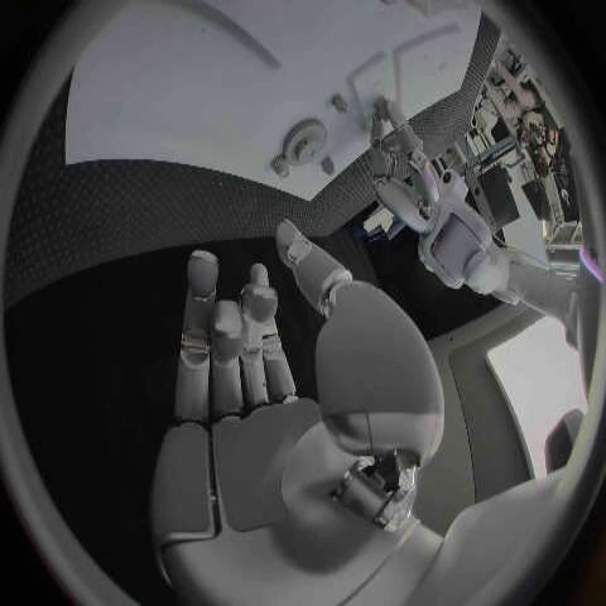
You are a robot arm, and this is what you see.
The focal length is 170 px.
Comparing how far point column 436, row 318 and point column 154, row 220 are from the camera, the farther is point column 436, row 318.
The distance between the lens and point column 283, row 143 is 174 mm.
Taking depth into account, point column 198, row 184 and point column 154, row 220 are 67 mm apart.
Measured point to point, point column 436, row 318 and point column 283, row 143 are 3339 mm apart.
